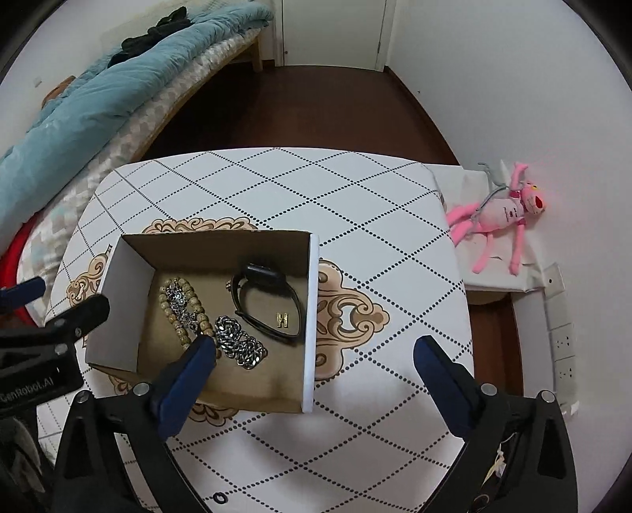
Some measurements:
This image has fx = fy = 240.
What's the depth of pixel (369, 250) in this frame, in centimeters? Return JSON.
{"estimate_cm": 24.2}
Determine whether pixel (309, 148) is positioned farther from the camera than pixel (202, 455). Return JSON.
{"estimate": true}
As seen in the photo, which lies farther from the camera: pixel (309, 358) or pixel (214, 202)? Return JSON.
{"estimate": "pixel (214, 202)"}
